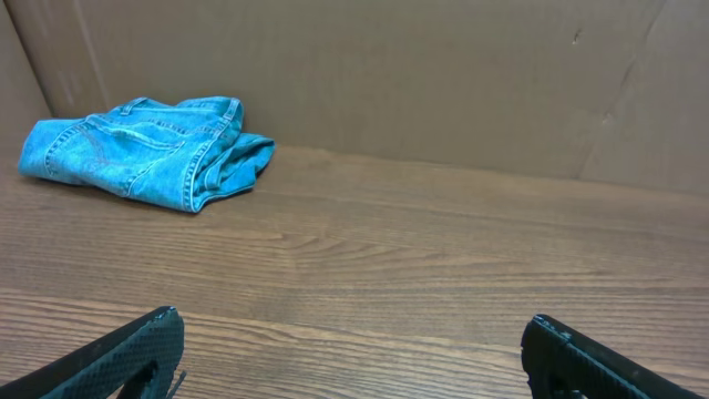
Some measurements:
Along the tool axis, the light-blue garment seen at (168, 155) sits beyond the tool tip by 34.9 centimeters.
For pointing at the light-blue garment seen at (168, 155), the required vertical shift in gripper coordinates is down.
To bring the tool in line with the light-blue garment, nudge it left.
